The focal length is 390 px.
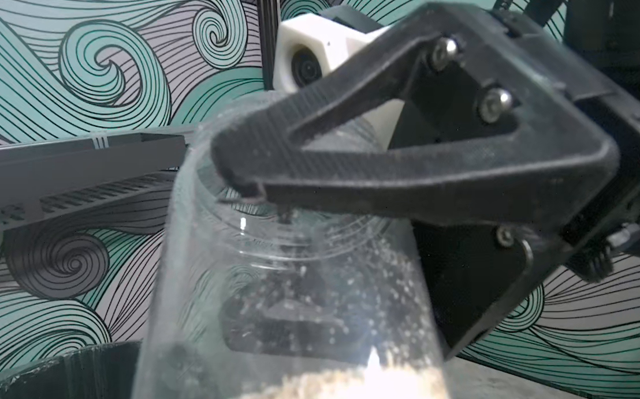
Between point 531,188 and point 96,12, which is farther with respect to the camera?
point 96,12

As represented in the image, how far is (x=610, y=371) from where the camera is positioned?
23.63 inches

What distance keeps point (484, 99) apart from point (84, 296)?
672 millimetres

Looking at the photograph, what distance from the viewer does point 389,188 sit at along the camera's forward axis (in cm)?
7.2

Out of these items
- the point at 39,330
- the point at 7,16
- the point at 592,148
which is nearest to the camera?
the point at 592,148

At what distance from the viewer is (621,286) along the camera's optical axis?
57.4 cm

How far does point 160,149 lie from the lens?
515 mm

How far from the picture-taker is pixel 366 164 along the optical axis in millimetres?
74

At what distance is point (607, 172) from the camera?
0.252ft

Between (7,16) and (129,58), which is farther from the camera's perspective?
(129,58)

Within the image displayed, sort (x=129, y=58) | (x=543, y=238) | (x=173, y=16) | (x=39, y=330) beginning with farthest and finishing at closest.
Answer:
(x=173, y=16)
(x=129, y=58)
(x=39, y=330)
(x=543, y=238)

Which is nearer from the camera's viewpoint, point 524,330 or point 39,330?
point 39,330

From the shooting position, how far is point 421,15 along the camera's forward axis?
10.1 cm

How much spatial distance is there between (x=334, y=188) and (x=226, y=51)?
0.760 m

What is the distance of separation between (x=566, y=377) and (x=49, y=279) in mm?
845

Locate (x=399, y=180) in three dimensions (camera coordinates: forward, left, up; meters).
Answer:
(0.072, -0.015, 0.003)

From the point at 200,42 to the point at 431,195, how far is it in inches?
28.81

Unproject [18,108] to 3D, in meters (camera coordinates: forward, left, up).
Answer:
(0.521, 0.381, 0.106)

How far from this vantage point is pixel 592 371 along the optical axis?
0.615m

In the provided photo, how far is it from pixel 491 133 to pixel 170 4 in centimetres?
70.3

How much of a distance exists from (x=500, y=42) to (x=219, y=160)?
74 millimetres

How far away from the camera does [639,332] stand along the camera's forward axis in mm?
571

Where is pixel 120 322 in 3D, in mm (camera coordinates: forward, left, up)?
(651, 333, -196)
